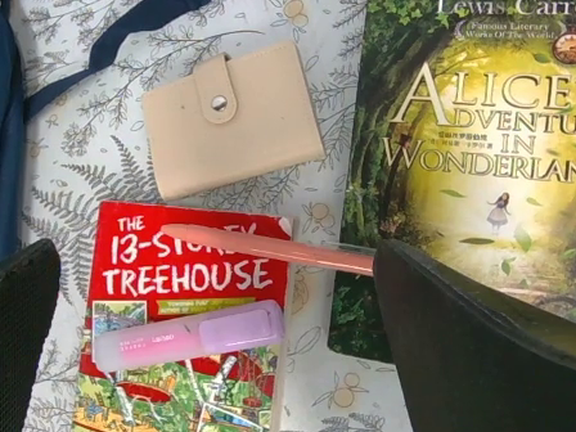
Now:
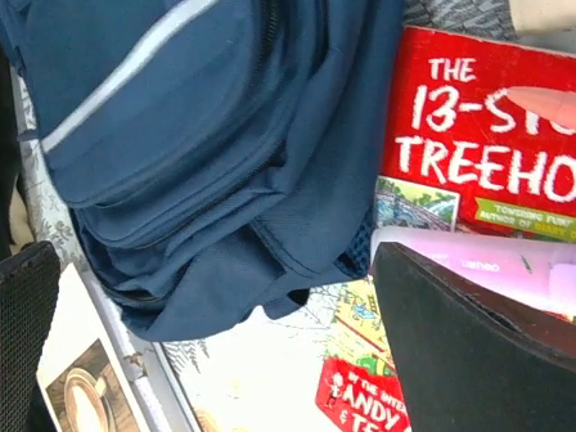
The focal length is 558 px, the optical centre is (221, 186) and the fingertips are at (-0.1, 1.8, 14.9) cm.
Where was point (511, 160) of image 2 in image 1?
[171, 272]
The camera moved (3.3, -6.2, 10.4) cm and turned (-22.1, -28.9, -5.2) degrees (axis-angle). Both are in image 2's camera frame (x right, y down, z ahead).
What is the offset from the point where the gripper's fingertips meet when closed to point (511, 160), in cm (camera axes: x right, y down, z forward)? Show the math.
Same point in image 1: (171, 272)
Lens distortion: small
With the camera's turn undone = (171, 272) rotated by (22.1, 28.9, 5.2) degrees = (474, 56)
Parallax in y = 56 − 160 = -104 px
Pixels from centre = 56 − 186 = -130 px
Depth = (focal length × move down − pixels from centre × move ahead) / parallax = (558 × (-6.2) − (-130) × 10.4) / (-104) = (-3459.6 − (-1352)) / (-104) = -2107.6 / (-104) = 20.3 cm
Right of the camera = (x − centre x) × depth / focal length = (511 − 221) × 20.3 / 558 = 10.6 cm
Down from the camera = (y − centre y) × depth / focal length = (160 − 186) × 20.3 / 558 = -0.9 cm
Offset = (right, down, depth) − fingertips = (10.6, -0.9, 20.3) − (-0.1, 1.8, 14.9) = (10.7, -2.7, 5.4) cm
Between the fingers? no
